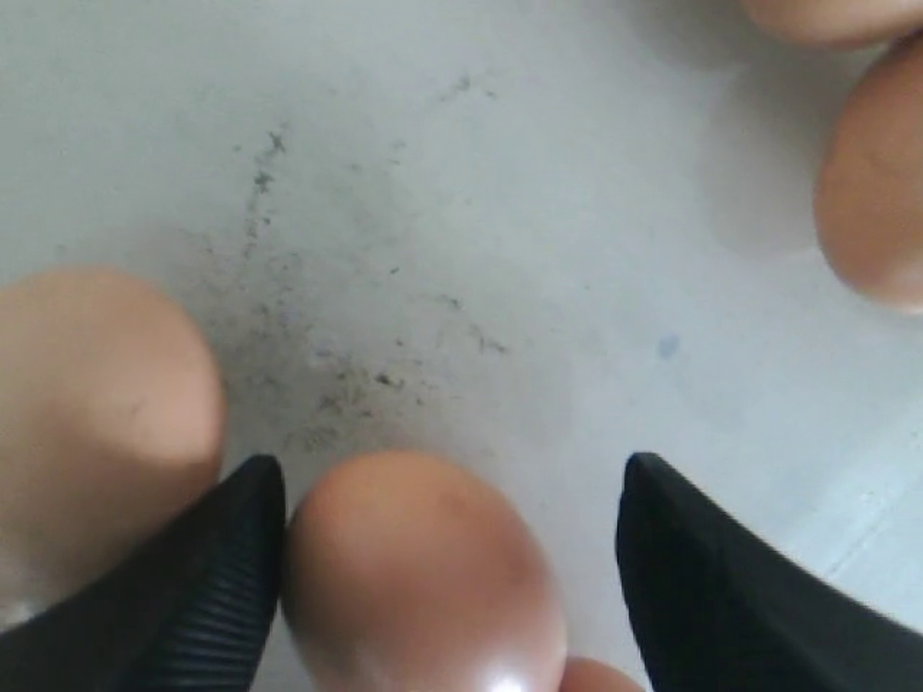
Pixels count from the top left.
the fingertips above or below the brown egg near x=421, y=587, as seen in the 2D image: above
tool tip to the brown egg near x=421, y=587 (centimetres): 2.6
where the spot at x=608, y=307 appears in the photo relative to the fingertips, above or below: above
